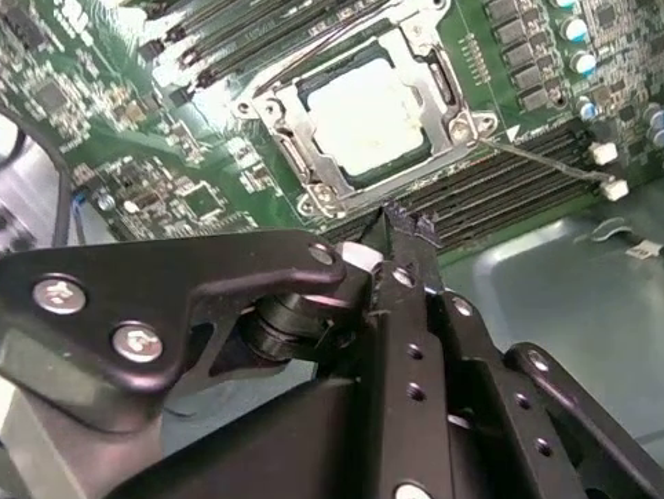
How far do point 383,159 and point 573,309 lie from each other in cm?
10.5

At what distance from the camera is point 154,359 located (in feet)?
0.228

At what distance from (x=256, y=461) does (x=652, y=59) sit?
0.785 ft

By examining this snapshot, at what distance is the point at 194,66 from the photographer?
23.6cm

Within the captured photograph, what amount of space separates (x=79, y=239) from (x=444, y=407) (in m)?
0.272

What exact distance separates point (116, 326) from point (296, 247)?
4.5 centimetres

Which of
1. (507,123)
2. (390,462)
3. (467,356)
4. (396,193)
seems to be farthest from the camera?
(396,193)

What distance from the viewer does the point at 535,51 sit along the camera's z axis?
225mm

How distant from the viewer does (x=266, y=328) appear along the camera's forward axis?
0.107m

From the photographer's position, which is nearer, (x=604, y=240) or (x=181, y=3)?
(x=181, y=3)

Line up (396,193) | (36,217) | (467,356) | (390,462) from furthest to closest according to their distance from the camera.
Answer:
(36,217) → (396,193) → (467,356) → (390,462)

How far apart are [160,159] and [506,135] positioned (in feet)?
0.528

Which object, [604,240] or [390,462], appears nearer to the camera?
[390,462]

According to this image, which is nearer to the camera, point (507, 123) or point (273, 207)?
point (507, 123)

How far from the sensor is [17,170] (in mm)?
285

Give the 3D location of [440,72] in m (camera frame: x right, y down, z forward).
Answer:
(0.046, -0.074, 0.230)

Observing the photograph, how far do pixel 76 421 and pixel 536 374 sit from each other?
84 mm

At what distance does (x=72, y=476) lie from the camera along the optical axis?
0.063 metres

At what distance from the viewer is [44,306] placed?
0.068 metres

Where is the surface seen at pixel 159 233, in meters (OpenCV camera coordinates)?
(-0.088, -0.008, 0.285)

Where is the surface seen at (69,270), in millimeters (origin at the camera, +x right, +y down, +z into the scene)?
(-36, 3, 76)

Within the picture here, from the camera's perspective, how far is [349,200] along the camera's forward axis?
0.266m

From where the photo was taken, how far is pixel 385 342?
91 millimetres
